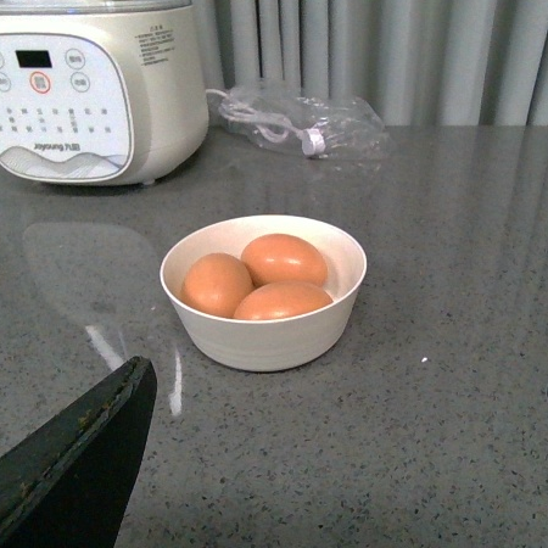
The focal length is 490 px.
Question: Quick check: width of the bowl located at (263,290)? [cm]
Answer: About 10.5 centimeters.

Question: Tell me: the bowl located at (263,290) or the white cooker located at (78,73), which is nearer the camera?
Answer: The bowl.

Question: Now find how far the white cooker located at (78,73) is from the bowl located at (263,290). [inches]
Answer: About 11.2 inches.

